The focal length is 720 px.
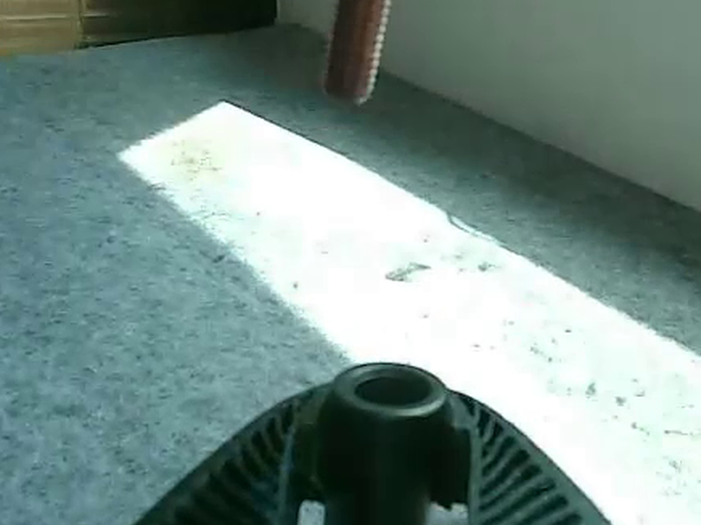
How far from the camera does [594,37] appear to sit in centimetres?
50.0

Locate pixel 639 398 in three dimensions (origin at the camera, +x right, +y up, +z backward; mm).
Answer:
(130, -62, -316)

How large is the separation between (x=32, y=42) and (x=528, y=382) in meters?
0.530

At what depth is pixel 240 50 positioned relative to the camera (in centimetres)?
68.6

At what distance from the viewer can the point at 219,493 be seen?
0.098 meters

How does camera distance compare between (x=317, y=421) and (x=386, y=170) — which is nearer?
(x=317, y=421)

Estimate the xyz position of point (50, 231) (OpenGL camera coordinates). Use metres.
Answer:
(-0.158, 0.016, -0.406)

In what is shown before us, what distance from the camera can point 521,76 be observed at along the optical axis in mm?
558

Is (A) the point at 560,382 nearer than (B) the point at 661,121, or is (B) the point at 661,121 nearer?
(A) the point at 560,382

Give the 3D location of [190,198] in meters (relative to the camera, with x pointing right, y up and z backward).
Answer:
(-0.095, 0.038, -0.446)

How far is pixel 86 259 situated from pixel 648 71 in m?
0.370

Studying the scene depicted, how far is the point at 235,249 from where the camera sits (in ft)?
1.315

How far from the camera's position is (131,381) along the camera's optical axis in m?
0.311

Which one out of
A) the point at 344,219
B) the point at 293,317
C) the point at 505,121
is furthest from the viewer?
the point at 505,121

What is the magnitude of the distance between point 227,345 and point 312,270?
0.240ft

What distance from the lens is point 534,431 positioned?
0.972 feet

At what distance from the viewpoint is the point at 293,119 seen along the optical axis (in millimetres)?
558

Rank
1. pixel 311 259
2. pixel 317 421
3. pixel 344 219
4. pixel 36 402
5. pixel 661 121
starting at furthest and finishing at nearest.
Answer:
1. pixel 661 121
2. pixel 344 219
3. pixel 311 259
4. pixel 36 402
5. pixel 317 421

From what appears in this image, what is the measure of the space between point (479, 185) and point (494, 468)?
398 mm

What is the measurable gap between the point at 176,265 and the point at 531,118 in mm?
315

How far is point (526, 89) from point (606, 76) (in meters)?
0.072

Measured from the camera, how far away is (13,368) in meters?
0.315

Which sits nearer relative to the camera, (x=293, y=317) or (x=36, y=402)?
(x=36, y=402)
